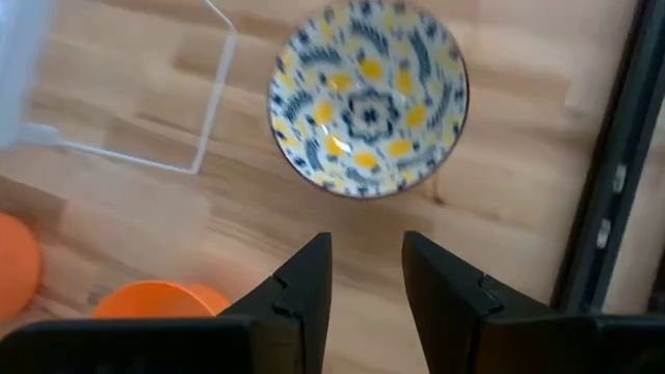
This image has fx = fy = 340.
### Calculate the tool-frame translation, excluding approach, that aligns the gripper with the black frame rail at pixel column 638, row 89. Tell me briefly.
The gripper should go 180 millimeters right and 40 millimeters up.

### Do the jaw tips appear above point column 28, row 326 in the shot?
Yes.

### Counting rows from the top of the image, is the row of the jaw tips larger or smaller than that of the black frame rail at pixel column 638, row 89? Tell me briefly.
The row number is larger for the jaw tips.

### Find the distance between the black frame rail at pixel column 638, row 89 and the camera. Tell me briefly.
Depth: 213 millimeters.

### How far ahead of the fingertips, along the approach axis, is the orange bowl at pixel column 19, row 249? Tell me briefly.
About 146 millimeters.

